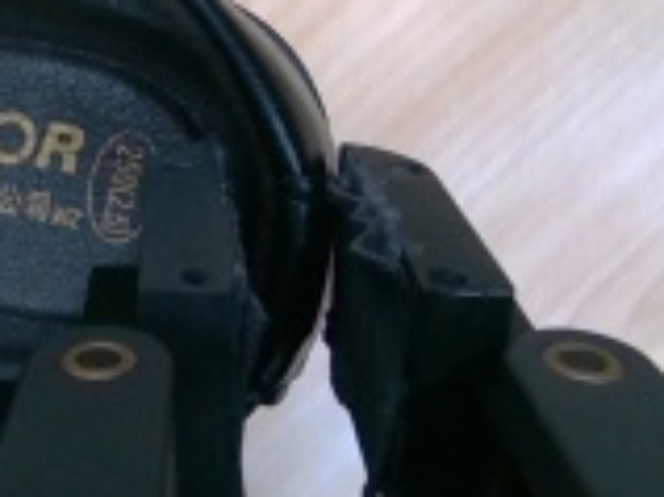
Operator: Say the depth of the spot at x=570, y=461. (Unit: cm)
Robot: 6.9cm or so.
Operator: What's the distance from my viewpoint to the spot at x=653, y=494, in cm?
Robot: Somewhere near 6.5cm.
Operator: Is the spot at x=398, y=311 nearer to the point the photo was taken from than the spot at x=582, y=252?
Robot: Yes.
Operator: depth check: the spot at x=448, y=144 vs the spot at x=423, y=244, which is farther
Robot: That would be the spot at x=448, y=144.
